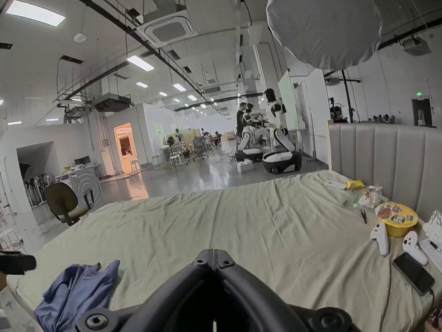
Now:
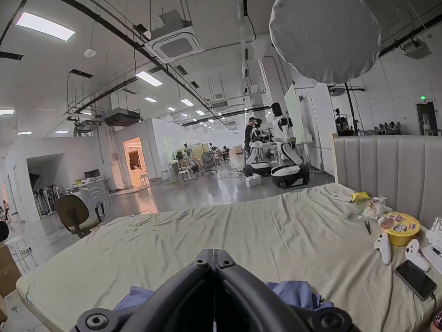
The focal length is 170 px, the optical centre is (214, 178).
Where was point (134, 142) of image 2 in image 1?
[125, 128]
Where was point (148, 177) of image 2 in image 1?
[138, 163]
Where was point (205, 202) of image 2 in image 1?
[196, 187]
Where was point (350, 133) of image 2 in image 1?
[345, 122]
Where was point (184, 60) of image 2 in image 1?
[177, 44]
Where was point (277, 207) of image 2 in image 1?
[269, 193]
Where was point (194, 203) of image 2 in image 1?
[185, 188]
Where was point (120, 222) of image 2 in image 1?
[108, 209]
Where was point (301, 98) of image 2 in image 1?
[296, 85]
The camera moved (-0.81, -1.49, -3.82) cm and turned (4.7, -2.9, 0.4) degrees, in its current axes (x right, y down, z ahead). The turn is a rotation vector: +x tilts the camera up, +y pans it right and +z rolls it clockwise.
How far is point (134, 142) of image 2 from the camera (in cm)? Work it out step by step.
Match in image 1: (125, 128)
Lens distortion: too large to triangulate
Depth ≈ 752.9 cm
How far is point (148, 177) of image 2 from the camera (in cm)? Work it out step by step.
Match in image 1: (138, 163)
Lens distortion: too large to triangulate
Depth ≈ 726.2 cm
